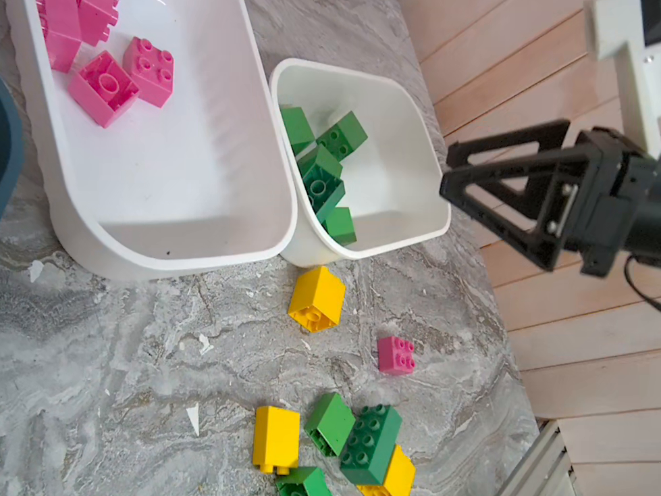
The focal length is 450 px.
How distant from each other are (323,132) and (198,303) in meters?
0.249

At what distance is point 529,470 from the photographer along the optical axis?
2.052 ft

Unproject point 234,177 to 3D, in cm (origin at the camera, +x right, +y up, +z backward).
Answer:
(-8.0, 5.1, -36.5)

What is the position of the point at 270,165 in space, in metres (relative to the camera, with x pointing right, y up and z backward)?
(-0.048, 0.056, -0.345)

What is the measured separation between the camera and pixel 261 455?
12.25 inches

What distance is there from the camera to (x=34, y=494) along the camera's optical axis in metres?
0.211

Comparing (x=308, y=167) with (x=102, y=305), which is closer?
(x=102, y=305)

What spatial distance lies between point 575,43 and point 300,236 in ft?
1.827

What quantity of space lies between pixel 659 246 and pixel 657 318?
45.5 centimetres

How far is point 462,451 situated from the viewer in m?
0.522

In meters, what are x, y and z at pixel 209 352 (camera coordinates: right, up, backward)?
(-0.090, -0.072, -0.317)

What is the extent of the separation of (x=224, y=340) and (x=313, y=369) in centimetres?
9.4

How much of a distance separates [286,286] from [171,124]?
6.10 inches

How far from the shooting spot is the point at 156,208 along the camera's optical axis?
318 millimetres

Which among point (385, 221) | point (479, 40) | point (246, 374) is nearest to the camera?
point (246, 374)

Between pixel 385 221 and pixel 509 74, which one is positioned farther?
pixel 509 74

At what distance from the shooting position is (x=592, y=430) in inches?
28.39

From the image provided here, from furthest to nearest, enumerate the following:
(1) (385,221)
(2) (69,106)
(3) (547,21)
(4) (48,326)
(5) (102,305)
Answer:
1. (3) (547,21)
2. (1) (385,221)
3. (2) (69,106)
4. (5) (102,305)
5. (4) (48,326)

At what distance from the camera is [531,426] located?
26.61 inches

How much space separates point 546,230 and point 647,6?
0.112 metres

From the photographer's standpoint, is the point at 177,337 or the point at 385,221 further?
the point at 385,221

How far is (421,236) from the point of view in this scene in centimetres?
45.7

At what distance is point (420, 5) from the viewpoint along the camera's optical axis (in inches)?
32.40
